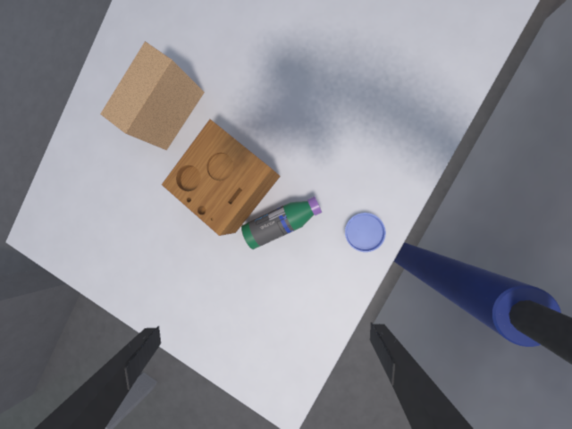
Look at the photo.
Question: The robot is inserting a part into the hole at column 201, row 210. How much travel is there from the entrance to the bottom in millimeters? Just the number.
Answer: 13

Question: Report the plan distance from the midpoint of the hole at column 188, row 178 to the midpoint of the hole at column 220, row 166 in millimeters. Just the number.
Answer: 56

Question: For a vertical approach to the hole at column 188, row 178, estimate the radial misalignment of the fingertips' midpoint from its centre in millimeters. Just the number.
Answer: 222

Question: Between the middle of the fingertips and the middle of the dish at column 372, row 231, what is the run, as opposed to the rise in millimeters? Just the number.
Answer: 92

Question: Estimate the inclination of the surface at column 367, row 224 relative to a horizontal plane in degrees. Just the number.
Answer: 0

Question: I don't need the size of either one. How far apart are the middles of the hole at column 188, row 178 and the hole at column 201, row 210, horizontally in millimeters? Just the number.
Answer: 56

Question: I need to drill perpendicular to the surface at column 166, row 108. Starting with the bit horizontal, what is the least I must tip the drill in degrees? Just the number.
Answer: 0

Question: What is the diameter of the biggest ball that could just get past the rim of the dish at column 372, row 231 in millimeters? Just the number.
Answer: 61

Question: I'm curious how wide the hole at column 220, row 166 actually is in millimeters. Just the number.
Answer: 44

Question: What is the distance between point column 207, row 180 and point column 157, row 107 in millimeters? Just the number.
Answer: 146

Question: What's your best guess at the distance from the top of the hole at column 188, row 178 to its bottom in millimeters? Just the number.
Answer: 14

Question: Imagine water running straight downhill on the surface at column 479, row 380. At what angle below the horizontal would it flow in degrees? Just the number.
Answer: 90

